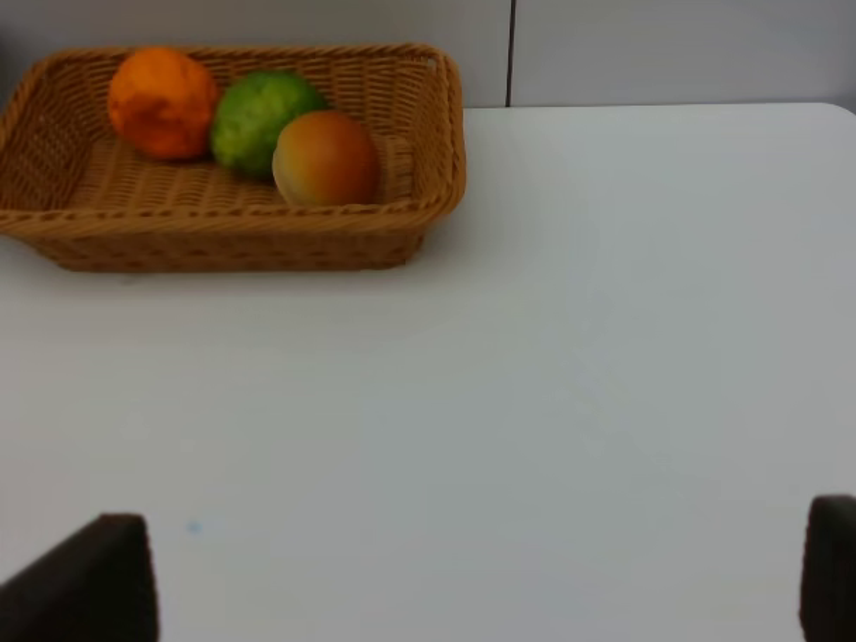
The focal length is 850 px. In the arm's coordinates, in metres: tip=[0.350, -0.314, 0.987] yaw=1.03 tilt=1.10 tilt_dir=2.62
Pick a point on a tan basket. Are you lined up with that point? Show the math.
Tan basket: at (227, 230)
Going straight down, the gripper lands: below the image
Gap right in the image ≈ -0.137 m
Gap up in the image ≈ 0.310 m
Image right, in the arm's axes = (cos(yaw), sin(yaw)) = (cos(1.03), sin(1.03)) = (0.515, 0.857)
Image up, in the arm's axes = (-sin(yaw), cos(yaw)) = (-0.857, 0.515)
Move = gap right × image right + gap up × image up = -0.137 × (0.515, 0.857) + 0.310 × (-0.857, 0.515) = (-0.336, 0.042) m
Goal = tip + move = (0.350, -0.314) + (-0.336, 0.042) = (0.014, -0.272) m
Length of the move = √((-0.336)² + 0.042²) = 0.339 m
Lined up (within 0.02 m)? 0.339 ≥ 0.02, so no
